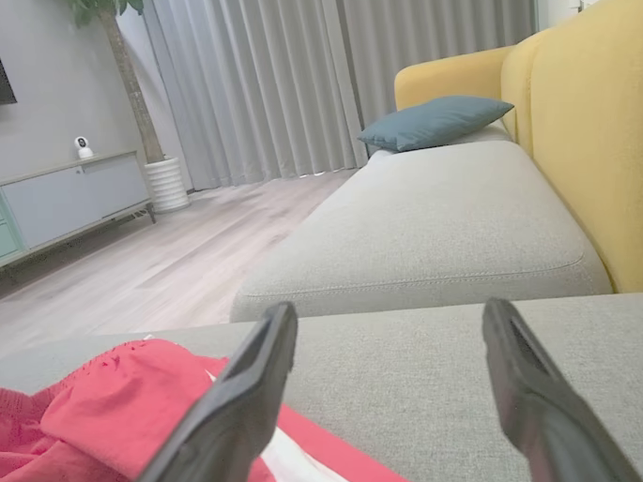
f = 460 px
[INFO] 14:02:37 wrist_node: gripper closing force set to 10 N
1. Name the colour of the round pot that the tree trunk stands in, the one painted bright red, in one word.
White
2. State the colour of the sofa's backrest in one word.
Yellow
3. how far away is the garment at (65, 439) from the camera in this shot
0.278 meters
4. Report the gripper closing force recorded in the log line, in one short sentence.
The gripper closing force was set to 10 N.
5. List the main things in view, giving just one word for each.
Sofa, pillow, curtains, plant, cabinet, camera, clothing, gripper
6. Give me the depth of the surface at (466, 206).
0.782 meters
